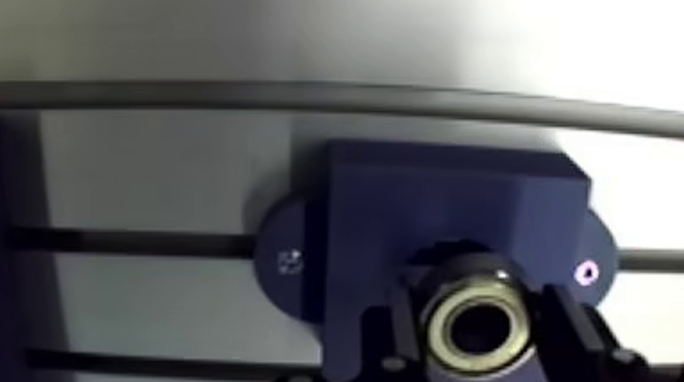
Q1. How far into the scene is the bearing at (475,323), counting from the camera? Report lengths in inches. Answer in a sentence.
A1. The estimated depth of the bearing at (475,323) from the camera is 6.9 in.

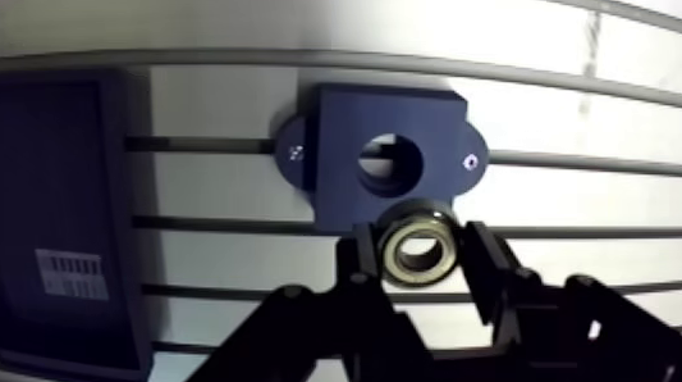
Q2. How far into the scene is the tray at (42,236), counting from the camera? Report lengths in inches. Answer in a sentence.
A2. The estimated depth of the tray at (42,236) from the camera is 10.8 in.

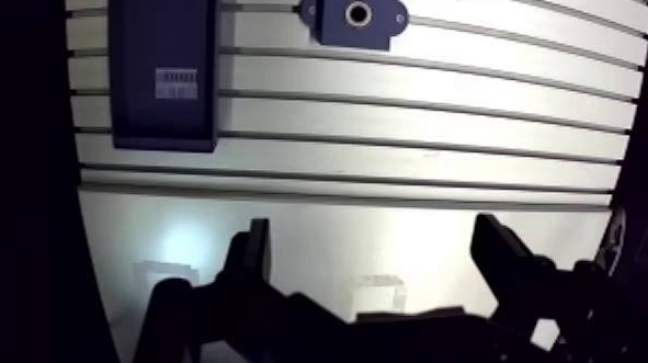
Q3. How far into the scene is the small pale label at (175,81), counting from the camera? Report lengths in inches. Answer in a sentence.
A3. The estimated depth of the small pale label at (175,81) from the camera is 17.8 in.

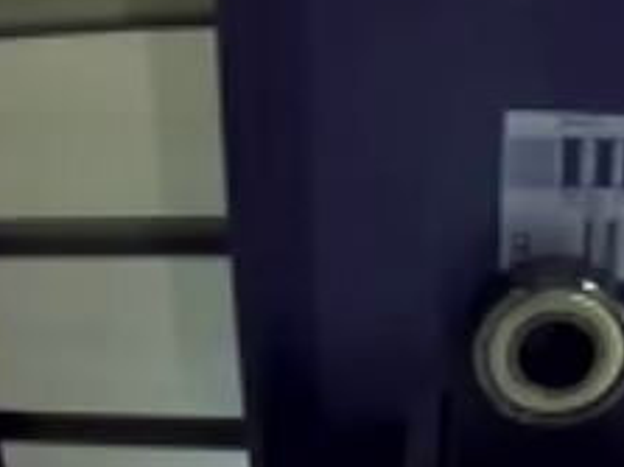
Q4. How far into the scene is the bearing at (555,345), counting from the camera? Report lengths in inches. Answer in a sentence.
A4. The estimated depth of the bearing at (555,345) from the camera is 8.6 in.

